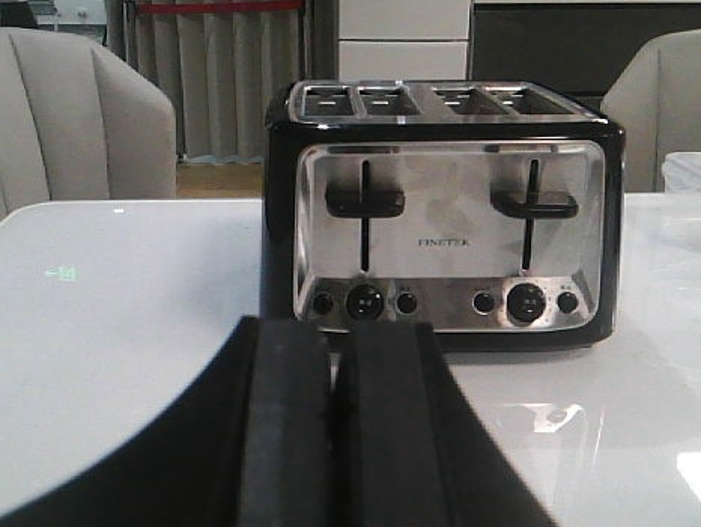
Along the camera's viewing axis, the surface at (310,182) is 0.500 m out.
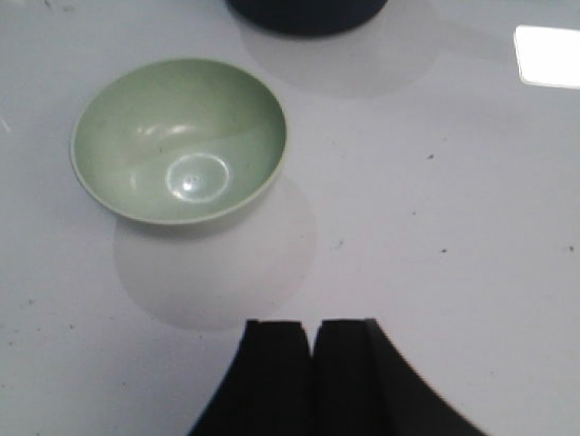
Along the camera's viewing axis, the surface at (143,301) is 0.332 m out.
